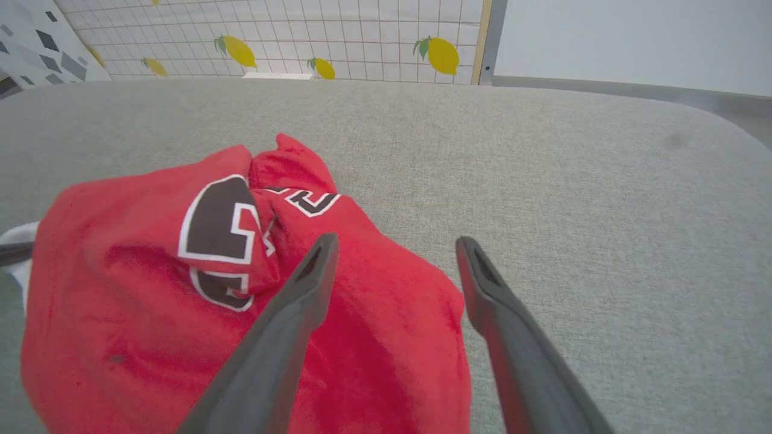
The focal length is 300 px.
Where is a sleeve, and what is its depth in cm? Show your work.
Position in the image: (287, 167)
Endpoints: (253, 160), (325, 164)
Apparent size = sqrt((325 - 253)^2 + (164 - 160)^2) = 72 px
Actual size ≈ 5.0 cm
Depth = focal length * actual size / apparent size = 300 * 5.0 / 72 = 20.8 cm
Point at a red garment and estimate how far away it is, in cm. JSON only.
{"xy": [186, 228], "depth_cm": 12.8}
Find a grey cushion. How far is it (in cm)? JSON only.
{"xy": [607, 188], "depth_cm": 22.3}
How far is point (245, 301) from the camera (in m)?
0.145
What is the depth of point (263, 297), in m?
0.148
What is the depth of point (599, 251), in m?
0.188
